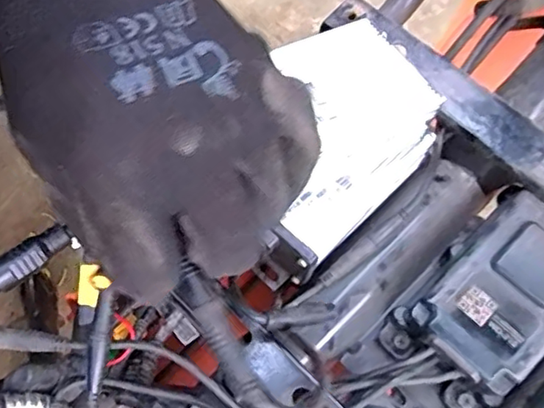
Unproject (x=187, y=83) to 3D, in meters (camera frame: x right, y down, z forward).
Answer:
(-0.025, -0.035, 0.169)

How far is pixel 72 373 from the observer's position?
263 millimetres

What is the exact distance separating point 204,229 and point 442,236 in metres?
0.195

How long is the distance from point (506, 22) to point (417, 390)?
0.205m

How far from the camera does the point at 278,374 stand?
278 millimetres

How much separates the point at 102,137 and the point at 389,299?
212mm

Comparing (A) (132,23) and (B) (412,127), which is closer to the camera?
(A) (132,23)

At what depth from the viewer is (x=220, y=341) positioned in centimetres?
19.9

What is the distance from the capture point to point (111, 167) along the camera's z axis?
0.523 ft

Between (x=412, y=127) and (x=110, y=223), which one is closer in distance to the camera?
(x=110, y=223)

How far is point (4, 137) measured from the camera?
55.9cm

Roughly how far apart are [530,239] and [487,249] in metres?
0.022

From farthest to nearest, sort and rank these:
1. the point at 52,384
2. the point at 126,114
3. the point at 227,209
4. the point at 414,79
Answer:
1. the point at 414,79
2. the point at 52,384
3. the point at 227,209
4. the point at 126,114

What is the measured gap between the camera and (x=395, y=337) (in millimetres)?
316

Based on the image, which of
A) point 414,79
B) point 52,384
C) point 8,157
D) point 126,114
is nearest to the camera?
point 126,114

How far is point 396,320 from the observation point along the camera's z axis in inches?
12.47

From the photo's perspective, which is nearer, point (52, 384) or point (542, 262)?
point (52, 384)

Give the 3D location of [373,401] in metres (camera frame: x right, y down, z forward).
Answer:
(0.047, 0.095, 0.286)

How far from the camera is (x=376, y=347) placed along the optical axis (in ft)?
1.065

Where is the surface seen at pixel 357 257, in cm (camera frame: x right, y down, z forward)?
(4.4, 2.8, 31.4)

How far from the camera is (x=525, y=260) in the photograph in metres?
0.309

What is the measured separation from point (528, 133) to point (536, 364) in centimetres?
11.8

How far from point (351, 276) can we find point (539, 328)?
0.090 m
